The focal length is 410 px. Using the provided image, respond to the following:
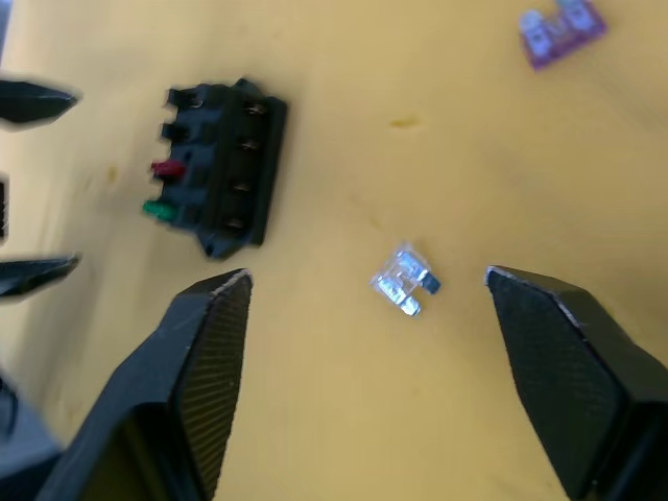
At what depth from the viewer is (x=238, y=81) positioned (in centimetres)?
18.5

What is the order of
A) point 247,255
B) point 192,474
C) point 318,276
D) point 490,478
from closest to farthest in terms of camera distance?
point 192,474 → point 490,478 → point 318,276 → point 247,255

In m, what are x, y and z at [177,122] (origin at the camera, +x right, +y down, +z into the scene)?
(-0.067, -0.055, 0.179)

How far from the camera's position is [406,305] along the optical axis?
0.130 m

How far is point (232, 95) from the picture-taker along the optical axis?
0.547ft

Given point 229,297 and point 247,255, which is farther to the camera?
point 247,255

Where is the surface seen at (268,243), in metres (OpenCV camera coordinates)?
(-0.027, -0.002, 0.176)

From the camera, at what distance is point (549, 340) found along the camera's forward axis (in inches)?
2.93

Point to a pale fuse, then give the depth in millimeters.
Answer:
[403,281], 133 millimeters

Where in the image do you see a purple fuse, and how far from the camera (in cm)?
(562, 28), 10.7 cm

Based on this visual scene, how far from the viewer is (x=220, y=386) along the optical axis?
0.243ft

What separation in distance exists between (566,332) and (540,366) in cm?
1.3

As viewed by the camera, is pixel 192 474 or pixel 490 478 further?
pixel 490 478

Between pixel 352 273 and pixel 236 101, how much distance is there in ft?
0.283

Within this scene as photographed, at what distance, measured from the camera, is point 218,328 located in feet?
0.243

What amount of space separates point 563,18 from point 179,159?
0.485 feet

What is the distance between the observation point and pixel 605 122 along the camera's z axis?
0.103m

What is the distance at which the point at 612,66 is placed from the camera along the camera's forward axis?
103 mm

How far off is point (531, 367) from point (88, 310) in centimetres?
27.6
